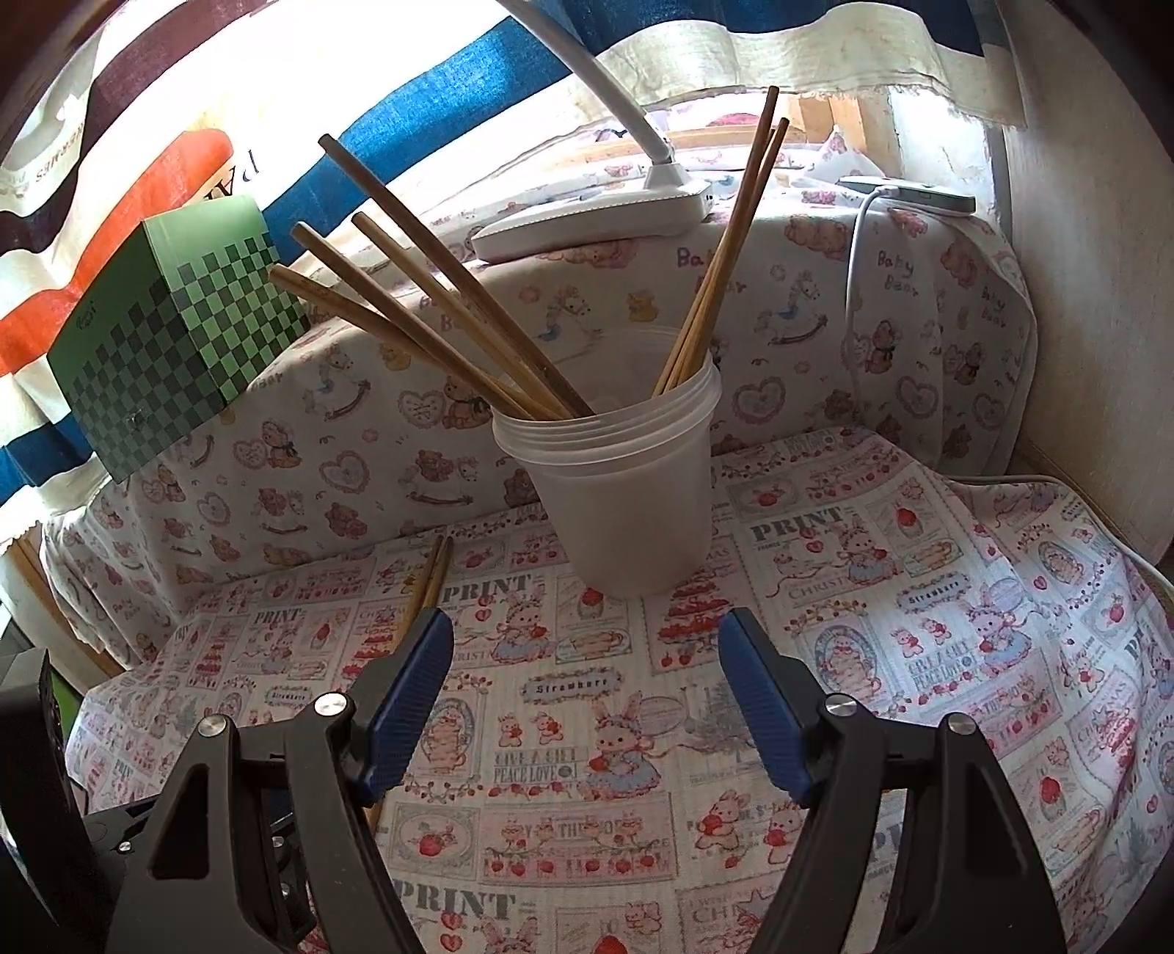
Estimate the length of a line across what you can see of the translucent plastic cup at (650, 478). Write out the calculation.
Actual size ≈ 12.3 cm
Opposite edges: (577, 357), (701, 562)
Size in the image = √((701 - 577)² + (562 - 357)²) = 240 px
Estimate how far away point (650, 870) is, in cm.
11.3
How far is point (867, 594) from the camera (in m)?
0.174
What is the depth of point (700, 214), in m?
0.180
